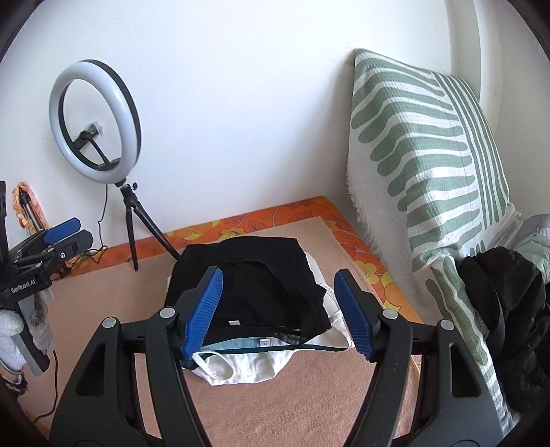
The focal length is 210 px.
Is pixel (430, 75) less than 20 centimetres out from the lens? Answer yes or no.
no

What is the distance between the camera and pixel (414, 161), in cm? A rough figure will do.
~36 centimetres

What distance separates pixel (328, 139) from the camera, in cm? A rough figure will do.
~56 centimetres

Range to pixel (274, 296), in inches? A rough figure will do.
~11 inches

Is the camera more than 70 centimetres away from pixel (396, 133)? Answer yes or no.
no

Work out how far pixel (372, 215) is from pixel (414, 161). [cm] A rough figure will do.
~18 centimetres

